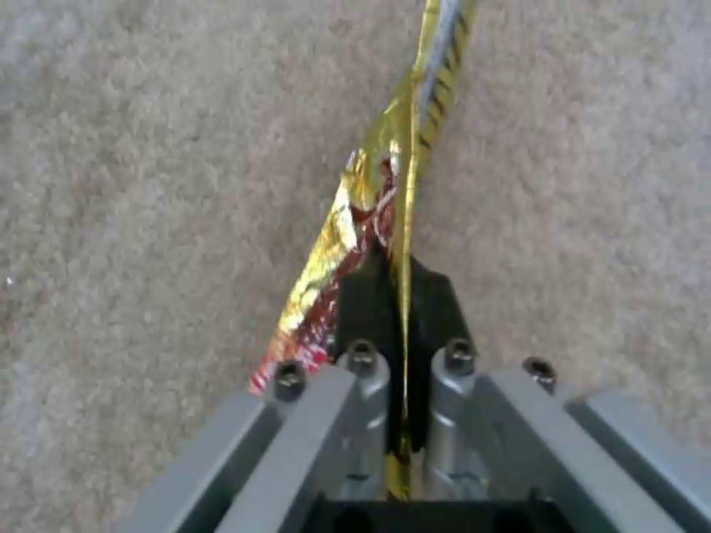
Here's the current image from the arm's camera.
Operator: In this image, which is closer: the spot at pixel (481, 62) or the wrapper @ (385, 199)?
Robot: The wrapper @ (385, 199).
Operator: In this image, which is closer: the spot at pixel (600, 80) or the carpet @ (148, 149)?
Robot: The carpet @ (148, 149).
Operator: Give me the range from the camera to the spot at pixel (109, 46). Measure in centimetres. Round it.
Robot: 14 cm.
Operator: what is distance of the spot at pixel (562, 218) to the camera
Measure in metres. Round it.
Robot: 0.15 m.
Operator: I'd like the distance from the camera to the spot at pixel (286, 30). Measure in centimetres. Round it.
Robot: 15 cm.
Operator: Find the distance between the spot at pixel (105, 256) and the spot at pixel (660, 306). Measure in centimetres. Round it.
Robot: 21 cm.
